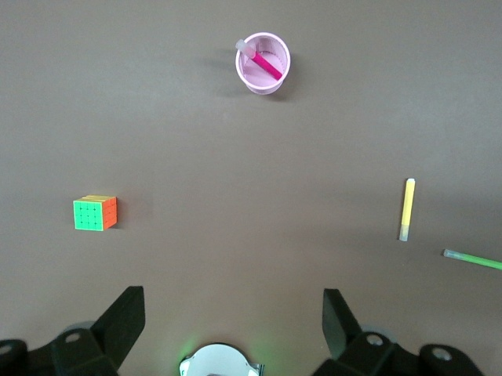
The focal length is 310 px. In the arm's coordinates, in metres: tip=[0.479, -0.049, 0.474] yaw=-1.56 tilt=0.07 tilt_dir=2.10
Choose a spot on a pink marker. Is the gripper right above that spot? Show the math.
Pink marker: pixel (241, 46)
Where the gripper would land: (262, 192)
Gap right in the picture: about -0.025 m
Gap up in the picture: about 0.253 m
Picture right, in the arm's axes = (cos(yaw), sin(yaw)) = (cos(-1.56), sin(-1.56)) = (0.011, -1.000)
Picture up, in the arm's axes = (-sin(yaw), cos(yaw)) = (1.000, 0.011)
Move = gap right * picture right + gap up * picture up = -0.025 * (0.011, -1.000) + 0.253 * (1.000, 0.011) = (0.253, 0.028) m
Target = tip + move = (0.479, -0.049) + (0.253, 0.028) = (0.732, -0.021) m
Length of the move = sqrt(0.253^2 + 0.028^2) = 0.255 m
Lined up (within 0.02 m)? 0.255 >= 0.02, so no
